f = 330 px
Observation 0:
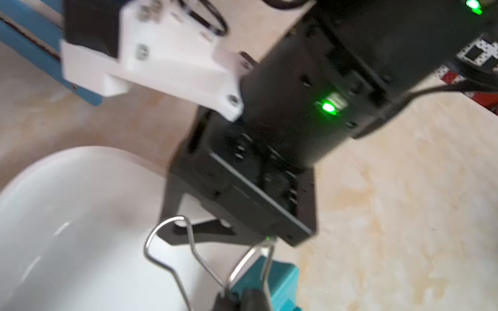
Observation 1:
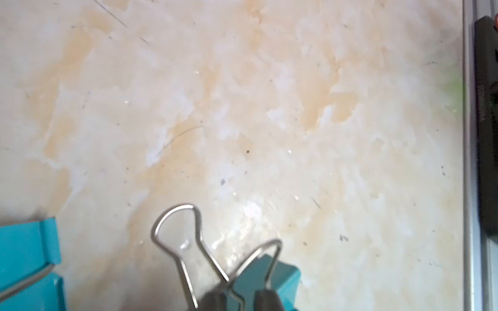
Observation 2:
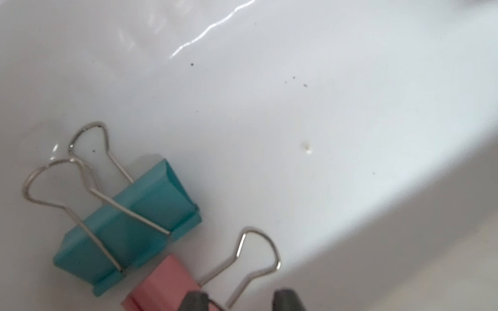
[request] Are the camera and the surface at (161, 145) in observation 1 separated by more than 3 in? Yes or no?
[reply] yes
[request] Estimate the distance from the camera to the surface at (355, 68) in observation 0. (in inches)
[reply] 5.1 in
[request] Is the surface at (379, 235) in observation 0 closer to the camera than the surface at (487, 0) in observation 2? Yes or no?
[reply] no
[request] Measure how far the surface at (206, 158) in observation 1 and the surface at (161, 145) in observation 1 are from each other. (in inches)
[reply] 0.8 in
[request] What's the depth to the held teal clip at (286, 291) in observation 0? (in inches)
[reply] 4.8 in
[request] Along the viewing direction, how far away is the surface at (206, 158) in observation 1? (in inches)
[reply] 5.4 in
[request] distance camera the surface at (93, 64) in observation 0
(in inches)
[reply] 5.9 in
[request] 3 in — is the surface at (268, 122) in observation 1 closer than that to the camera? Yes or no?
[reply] no
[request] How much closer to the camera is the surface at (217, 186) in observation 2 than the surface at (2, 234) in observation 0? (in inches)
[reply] 1.2 in
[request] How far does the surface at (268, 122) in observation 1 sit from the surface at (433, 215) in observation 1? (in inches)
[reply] 4.7 in
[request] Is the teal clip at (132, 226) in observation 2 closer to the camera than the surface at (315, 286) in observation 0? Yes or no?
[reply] yes
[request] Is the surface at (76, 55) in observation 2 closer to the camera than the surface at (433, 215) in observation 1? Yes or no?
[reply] yes
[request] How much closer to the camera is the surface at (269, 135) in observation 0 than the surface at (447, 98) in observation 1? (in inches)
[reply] 3.9 in
